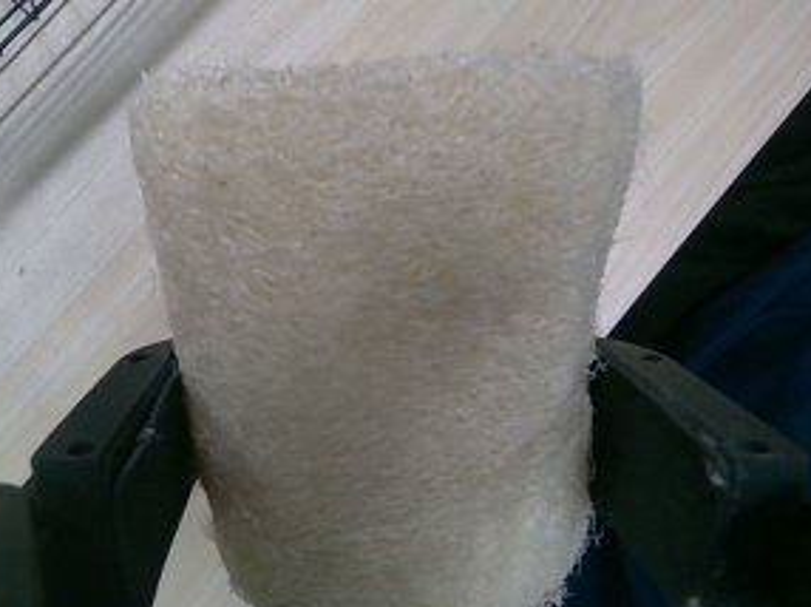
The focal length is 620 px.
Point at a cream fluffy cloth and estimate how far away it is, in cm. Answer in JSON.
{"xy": [384, 197], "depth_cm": 6.0}
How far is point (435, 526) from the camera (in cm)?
7.7
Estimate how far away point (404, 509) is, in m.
0.08
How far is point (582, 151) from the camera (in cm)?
6.1
